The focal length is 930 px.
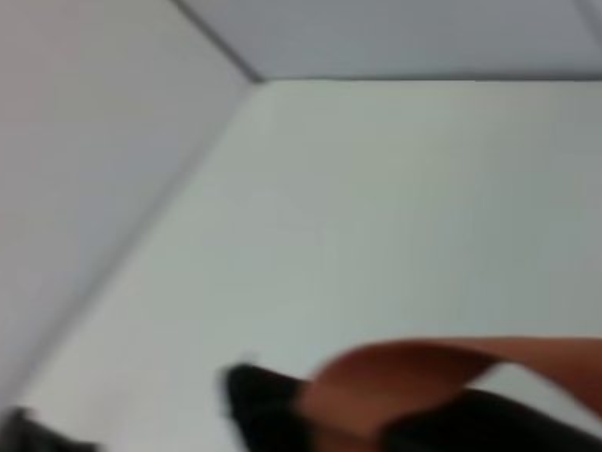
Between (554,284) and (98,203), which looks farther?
(98,203)

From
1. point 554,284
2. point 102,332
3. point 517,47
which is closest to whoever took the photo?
point 554,284

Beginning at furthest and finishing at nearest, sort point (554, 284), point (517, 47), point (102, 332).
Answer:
point (102, 332)
point (517, 47)
point (554, 284)

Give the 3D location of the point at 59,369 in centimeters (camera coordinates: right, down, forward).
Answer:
(-18.5, 11.1, 74.5)

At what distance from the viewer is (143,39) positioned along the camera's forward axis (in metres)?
0.800

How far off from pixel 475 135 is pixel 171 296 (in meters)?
0.264

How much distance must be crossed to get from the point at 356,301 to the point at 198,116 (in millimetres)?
343

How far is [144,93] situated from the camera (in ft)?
2.664

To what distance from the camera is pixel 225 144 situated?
2.626ft

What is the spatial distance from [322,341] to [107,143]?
0.333 meters

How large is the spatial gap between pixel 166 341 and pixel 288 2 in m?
0.254

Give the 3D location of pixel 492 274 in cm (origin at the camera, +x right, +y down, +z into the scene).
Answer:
(10.2, 2.6, 49.3)

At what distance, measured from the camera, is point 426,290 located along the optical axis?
0.521 m

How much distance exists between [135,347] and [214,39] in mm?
277

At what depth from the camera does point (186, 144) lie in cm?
84.2

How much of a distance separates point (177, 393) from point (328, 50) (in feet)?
0.896

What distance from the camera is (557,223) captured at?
48.4 centimetres

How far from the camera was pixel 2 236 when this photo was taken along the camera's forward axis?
0.769m

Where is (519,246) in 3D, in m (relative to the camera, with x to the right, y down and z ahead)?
(0.116, 0.011, 0.492)

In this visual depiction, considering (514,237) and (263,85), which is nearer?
(514,237)

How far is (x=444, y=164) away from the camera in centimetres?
58.0

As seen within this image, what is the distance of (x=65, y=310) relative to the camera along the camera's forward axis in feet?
2.645

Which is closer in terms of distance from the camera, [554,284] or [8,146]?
[554,284]
